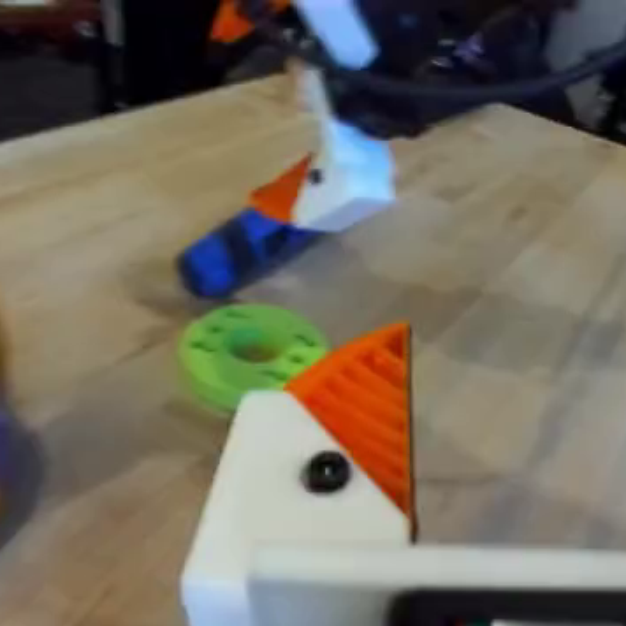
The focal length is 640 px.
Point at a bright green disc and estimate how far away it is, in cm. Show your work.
Position in the image: (252, 345)
Edge pixels: (188, 375), (309, 321)
Size in the image = sqrt((309 - 188)**2 + (375 - 321)**2) = 133 px
Actual size ~ 8.8 cm
Distance from the camera = focal length * actual size / size in the image = 640 * 8.8 / 133 = 42.3 cm
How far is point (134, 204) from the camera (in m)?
0.563
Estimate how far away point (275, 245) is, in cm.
48.4
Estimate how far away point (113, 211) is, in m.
0.547
